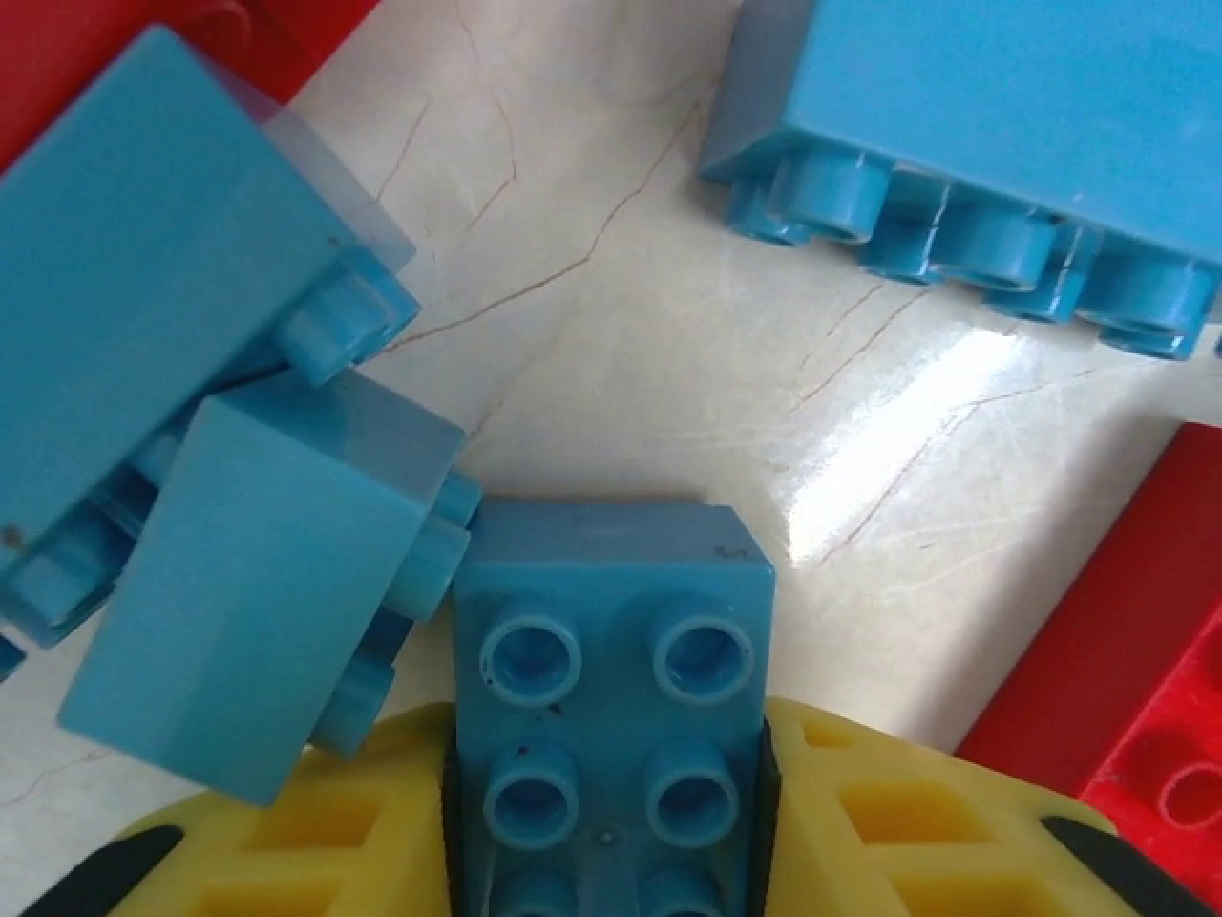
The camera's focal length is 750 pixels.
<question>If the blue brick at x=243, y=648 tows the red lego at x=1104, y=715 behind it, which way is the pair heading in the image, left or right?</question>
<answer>Left</answer>
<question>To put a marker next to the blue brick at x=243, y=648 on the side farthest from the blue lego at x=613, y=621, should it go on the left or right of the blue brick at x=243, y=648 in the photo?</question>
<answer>Left</answer>
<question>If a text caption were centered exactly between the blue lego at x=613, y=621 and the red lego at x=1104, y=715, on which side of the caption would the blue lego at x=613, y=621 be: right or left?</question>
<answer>Left</answer>
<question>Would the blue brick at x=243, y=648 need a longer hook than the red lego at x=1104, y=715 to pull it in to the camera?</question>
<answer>No</answer>
